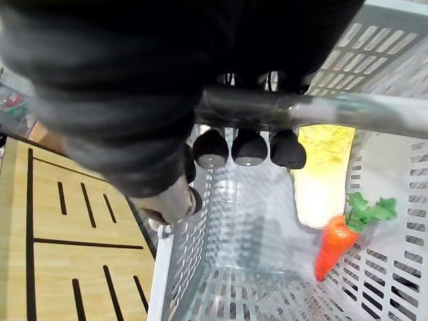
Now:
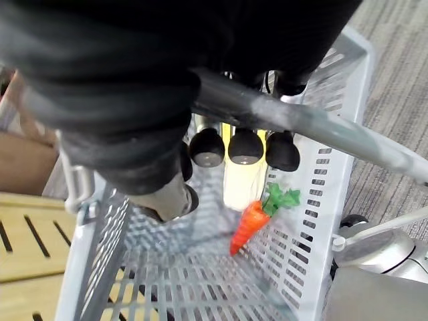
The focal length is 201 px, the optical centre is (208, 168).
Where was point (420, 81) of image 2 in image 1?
out of view
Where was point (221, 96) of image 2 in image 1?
moved
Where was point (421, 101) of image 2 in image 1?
out of view
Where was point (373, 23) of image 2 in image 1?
out of view
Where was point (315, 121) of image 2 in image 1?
moved
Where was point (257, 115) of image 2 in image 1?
moved
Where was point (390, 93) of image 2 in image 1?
out of view
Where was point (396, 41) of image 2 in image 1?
out of view
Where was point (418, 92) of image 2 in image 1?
out of view
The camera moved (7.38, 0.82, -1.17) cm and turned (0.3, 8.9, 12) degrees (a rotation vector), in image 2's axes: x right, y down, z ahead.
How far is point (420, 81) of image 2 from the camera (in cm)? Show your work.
In image 1: out of view, so can't triangulate
Depth by eye ≈ 52.3 cm
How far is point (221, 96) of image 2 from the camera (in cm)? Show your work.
In image 1: it moved, so can't triangulate
Depth by eye ≈ 7.4 cm
